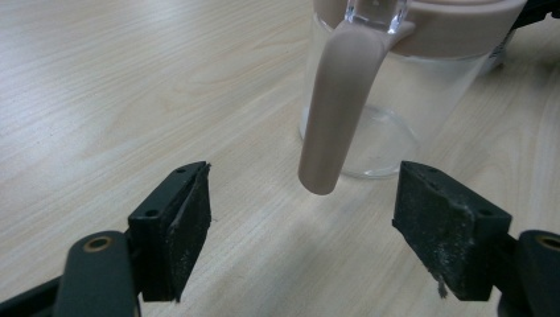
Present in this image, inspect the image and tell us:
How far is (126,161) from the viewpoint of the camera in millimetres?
160

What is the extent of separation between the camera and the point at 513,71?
0.795ft

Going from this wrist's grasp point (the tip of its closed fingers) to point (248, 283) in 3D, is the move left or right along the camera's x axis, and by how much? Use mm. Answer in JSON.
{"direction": "left", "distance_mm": 23}

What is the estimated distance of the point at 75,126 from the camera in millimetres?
176

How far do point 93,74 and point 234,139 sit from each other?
0.421 feet

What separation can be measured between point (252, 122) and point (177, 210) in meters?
0.121

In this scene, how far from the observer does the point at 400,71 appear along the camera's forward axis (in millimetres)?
111

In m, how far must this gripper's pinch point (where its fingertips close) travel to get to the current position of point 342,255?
0.045

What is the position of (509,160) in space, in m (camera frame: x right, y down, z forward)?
(0.142, 0.002, 0.174)

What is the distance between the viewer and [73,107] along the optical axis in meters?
0.187

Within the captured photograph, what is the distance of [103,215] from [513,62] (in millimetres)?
336

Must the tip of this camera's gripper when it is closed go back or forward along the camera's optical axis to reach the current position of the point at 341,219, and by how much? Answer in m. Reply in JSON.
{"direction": "forward", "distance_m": 0.029}

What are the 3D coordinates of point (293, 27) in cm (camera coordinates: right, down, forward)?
(1.5, -12.8, 27.8)

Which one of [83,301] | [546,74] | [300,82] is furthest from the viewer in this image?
[546,74]

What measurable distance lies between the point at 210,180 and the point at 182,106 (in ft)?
0.219

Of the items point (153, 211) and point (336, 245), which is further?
point (336, 245)

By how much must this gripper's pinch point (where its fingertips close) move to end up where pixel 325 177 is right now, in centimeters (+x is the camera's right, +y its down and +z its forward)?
(0.8, 0.1, 0.4)

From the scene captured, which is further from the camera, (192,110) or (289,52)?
(289,52)

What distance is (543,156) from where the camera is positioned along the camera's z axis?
0.178m

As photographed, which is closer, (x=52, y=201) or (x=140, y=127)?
(x=52, y=201)

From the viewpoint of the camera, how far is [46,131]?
17.2 cm

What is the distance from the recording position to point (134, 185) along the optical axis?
5.89 inches

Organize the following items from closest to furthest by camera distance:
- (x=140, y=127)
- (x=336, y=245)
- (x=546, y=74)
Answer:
(x=336, y=245) → (x=140, y=127) → (x=546, y=74)

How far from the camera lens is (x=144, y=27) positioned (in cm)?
26.4

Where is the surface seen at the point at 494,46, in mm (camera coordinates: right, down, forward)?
(79, -41, 103)

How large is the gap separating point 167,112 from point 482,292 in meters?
0.182

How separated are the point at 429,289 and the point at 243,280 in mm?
79
